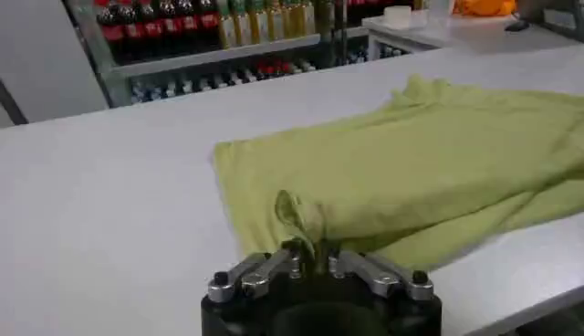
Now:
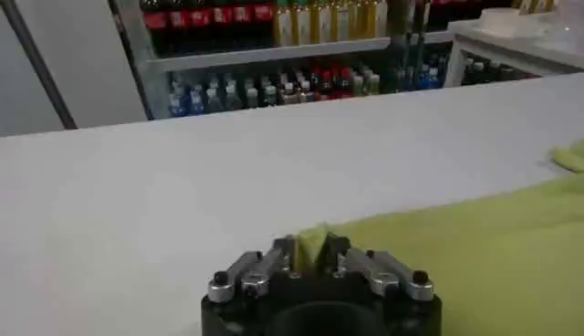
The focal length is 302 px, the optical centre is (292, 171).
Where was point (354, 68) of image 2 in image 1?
[294, 63]
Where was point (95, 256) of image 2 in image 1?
[111, 172]
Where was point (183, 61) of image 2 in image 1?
[142, 67]
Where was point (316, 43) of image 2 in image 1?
[257, 43]
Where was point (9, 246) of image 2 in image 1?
[55, 175]
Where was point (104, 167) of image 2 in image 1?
[101, 134]
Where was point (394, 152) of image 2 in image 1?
[294, 106]
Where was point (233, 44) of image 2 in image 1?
[185, 49]
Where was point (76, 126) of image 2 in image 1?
hidden
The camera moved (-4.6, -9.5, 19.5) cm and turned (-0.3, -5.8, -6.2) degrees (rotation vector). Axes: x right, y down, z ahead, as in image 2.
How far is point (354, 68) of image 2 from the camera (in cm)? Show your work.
In image 1: (294, 63)
Lens distortion: small
Without the rotation = (294, 63) rotated by (0.3, 5.8, 6.2) degrees = (337, 63)
Disparity in x = 337 - 354 = -17 px
Pixels from centre = 337 - 292 = 45 px
Depth = (focal length × move right - pixels from centre × move ahead) / disparity = (302 × (-4.6) - 45 × 19.5) / (-17) = (-1389.2 - 877.5) / (-17) = -2266.7 / (-17) = 133.3 cm
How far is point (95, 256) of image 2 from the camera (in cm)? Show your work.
In image 1: (111, 172)
Lens distortion: small
Without the rotation = (111, 172) rotated by (0.3, 5.8, 6.2) degrees = (151, 153)
Disparity in y = 153 - 256 = -103 px
Pixels from centre = 153 - 171 = -18 px
Depth = (focal length × move down - pixels from centre × move ahead) / disparity = (302 × (-9.5) - (-18) × 19.5) / (-103) = (-2869 - (-351)) / (-103) = -2518 / (-103) = 24.4 cm
